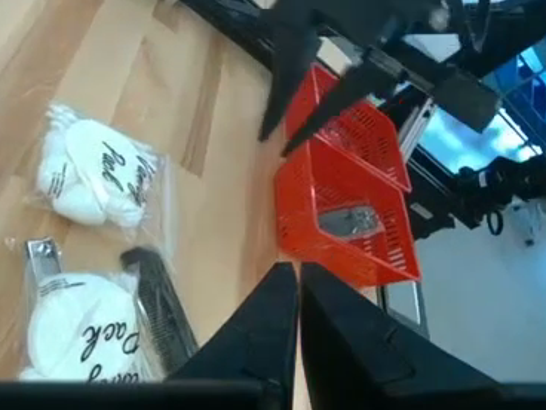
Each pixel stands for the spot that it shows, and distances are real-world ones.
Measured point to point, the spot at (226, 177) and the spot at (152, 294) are 0.144 meters apart.
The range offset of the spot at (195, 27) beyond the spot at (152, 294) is 0.185 meters.
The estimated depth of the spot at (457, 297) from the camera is 2.543 meters.
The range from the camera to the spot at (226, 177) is 0.428 meters.
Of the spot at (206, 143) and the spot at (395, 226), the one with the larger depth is the spot at (395, 226).
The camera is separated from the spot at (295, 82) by 0.286 meters.
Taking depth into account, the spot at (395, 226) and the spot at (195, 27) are 0.298 meters apart.
